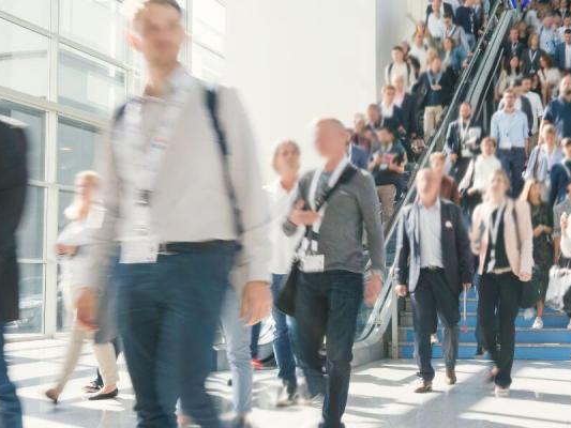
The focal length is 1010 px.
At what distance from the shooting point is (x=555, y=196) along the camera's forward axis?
1054 cm

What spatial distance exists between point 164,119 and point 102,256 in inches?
15.3

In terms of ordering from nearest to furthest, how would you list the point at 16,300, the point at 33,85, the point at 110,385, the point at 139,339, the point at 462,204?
the point at 139,339 → the point at 16,300 → the point at 110,385 → the point at 462,204 → the point at 33,85

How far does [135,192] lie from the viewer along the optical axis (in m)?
2.54

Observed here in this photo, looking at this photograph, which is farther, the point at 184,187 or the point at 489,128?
the point at 489,128

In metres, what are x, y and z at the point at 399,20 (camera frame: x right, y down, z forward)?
(2.13, -3.64, 18.85)

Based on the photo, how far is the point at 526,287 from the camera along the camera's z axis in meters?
7.56

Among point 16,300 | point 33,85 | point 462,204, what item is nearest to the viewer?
point 16,300

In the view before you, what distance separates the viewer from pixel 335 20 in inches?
684

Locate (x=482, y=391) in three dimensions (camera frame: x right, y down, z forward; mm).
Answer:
(1411, 1274, 7137)

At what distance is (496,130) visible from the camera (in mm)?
11917

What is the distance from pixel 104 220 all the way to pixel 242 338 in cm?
251

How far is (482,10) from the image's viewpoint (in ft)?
59.7

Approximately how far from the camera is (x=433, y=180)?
7204 mm

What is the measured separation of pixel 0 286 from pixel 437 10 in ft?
46.0

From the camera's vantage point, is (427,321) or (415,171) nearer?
(427,321)

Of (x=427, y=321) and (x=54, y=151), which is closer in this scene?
(x=427, y=321)

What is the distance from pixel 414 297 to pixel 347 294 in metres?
2.25

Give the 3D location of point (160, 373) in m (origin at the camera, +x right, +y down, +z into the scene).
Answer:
(-0.29, 0.38, 2.43)

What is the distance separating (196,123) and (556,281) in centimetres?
629

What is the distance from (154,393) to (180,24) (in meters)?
0.91

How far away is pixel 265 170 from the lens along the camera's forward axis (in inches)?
601

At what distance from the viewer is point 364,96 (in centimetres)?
1724
